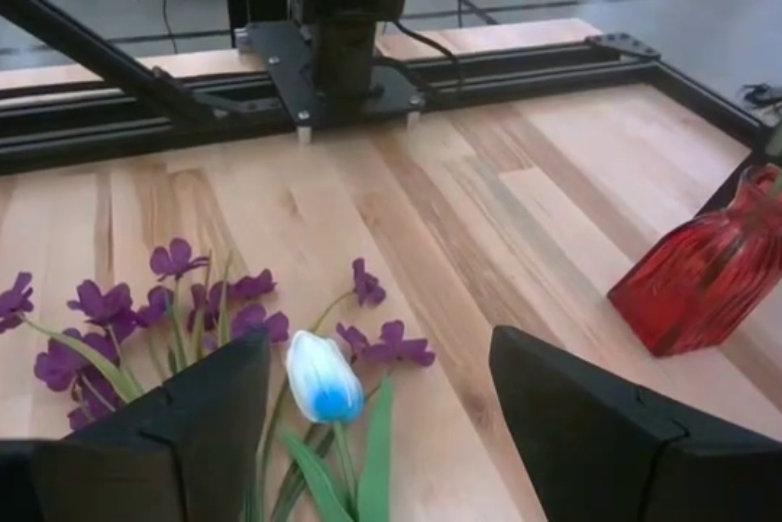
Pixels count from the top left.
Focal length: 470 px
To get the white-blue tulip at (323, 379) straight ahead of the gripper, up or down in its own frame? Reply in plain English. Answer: In gripper coordinates, pointing straight at the white-blue tulip at (323, 379) requires the gripper to move down.
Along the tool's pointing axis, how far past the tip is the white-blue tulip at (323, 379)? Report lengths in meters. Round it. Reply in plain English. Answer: Along where the gripper points, the separation between its tips and the white-blue tulip at (323, 379) is 0.10 m.
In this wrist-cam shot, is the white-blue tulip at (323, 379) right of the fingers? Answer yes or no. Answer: No.
